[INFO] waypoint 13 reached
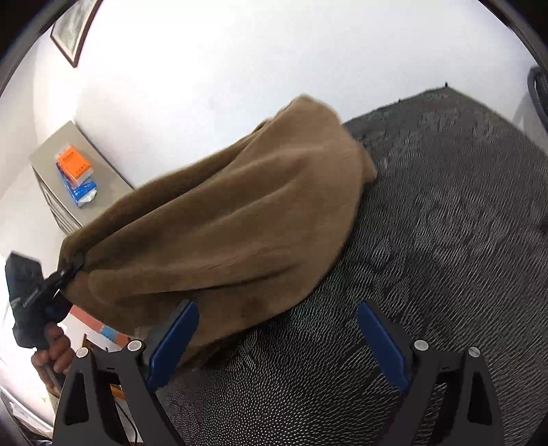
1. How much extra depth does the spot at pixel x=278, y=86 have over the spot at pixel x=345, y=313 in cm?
30.5 cm.
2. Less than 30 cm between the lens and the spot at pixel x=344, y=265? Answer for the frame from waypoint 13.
Yes.
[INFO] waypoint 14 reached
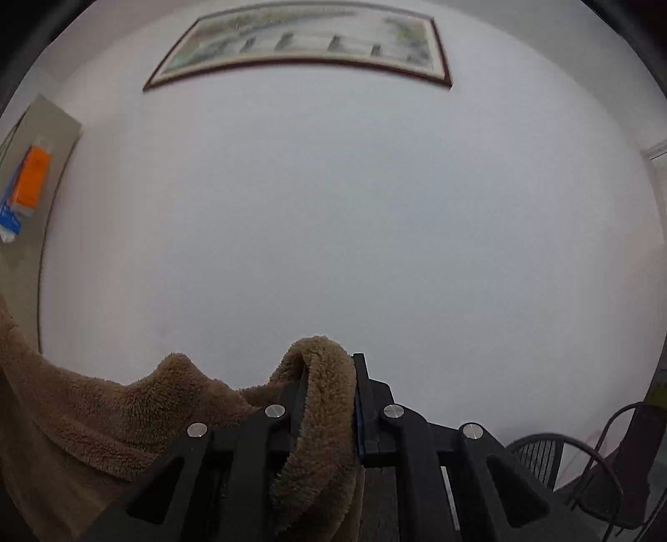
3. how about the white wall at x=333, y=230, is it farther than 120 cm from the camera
No.
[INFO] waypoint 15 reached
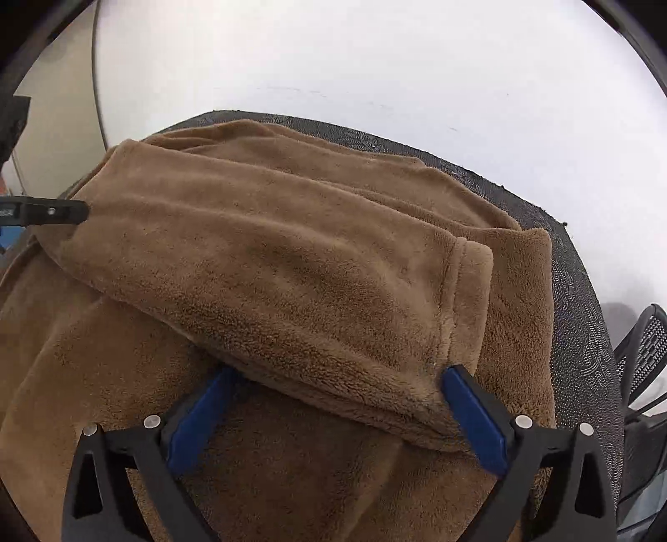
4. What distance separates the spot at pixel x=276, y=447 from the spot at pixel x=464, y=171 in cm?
40.6 cm.
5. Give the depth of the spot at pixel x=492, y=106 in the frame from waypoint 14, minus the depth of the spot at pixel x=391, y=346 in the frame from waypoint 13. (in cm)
56.2 cm.
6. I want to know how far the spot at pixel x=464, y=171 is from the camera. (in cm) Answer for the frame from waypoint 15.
32.9 cm.
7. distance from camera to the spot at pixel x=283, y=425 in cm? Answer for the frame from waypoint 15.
10.0 cm.
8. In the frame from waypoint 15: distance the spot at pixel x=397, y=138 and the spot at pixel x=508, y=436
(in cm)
42.6 cm.
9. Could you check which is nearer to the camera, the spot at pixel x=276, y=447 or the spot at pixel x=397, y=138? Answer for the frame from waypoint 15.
The spot at pixel x=276, y=447.
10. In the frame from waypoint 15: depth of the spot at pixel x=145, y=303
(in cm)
8.9 cm.
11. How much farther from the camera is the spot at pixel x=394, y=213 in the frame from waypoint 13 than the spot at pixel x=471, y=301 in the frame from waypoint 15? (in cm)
4.7 cm.
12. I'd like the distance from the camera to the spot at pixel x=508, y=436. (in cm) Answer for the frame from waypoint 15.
5.6 cm.
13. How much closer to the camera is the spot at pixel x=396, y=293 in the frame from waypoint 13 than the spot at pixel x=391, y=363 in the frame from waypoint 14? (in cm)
42.2 cm.
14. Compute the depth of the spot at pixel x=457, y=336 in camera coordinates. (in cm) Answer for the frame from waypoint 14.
54.8 cm.
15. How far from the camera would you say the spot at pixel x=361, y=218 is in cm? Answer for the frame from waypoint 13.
19.1 cm.
